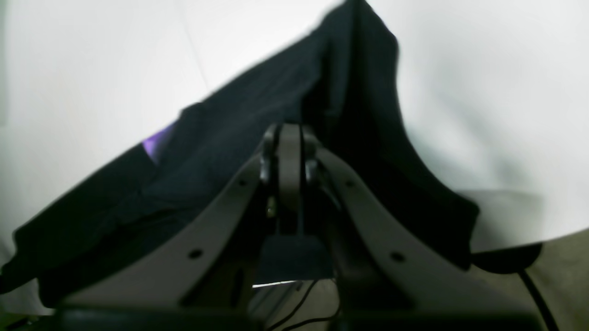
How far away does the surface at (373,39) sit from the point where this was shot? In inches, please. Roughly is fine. 8 inches, roughly.
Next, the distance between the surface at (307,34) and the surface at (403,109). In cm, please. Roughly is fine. ~11 centimetres
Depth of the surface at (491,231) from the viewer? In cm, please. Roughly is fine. That's 19 centimetres.
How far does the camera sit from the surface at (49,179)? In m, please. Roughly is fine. It's roughly 0.43 metres from the lens.
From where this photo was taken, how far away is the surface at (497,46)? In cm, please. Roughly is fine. The depth is 18 centimetres.
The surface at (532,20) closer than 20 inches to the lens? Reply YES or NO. YES.
